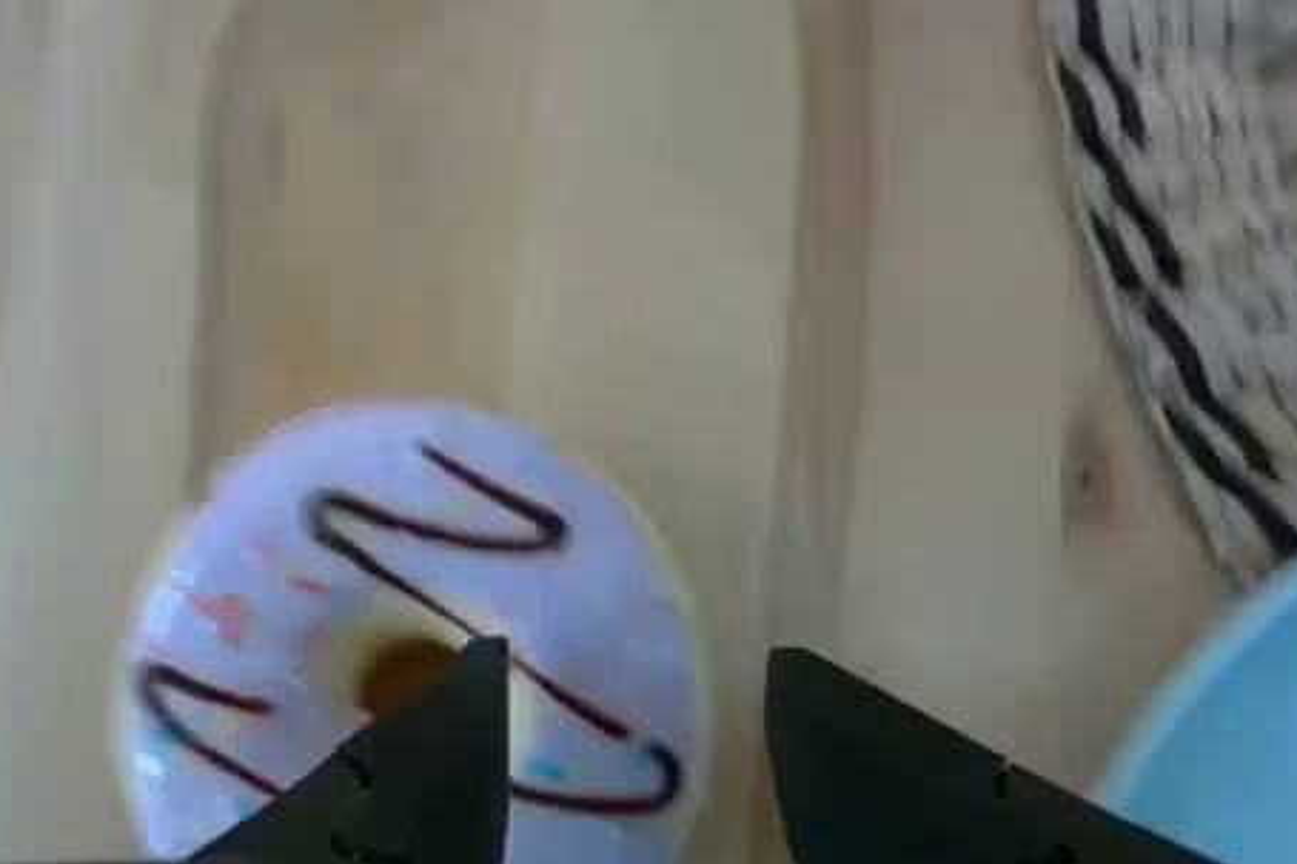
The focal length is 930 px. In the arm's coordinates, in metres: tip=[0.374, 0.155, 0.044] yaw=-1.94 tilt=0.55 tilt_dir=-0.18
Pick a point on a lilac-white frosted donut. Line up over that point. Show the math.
Lilac-white frosted donut: at (363, 611)
Spot straight below the gripper: (654, 684)
Gap right in the image ≈ -0.038 m
Gap up in the image ≈ 0.010 m
Image right, in the arm's axes = (cos(yaw), sin(yaw)) = (cos(-1.94), sin(-1.94)) = (-0.361, -0.933)
Image up, in the arm's axes = (-sin(yaw), cos(yaw)) = (0.933, -0.361)
Move = gap right * image right + gap up * image up = -0.038 * (-0.361, -0.933) + 0.010 * (0.933, -0.361) = (0.023, 0.032) m
Goal = tip + move = (0.374, 0.155) + (0.023, 0.032) = (0.397, 0.187) m
Length of the move = sqrt(0.023^2 + 0.032^2) = 0.039 m
Lined up before moving (within 0.02 m)? 0.039 >= 0.02, so no
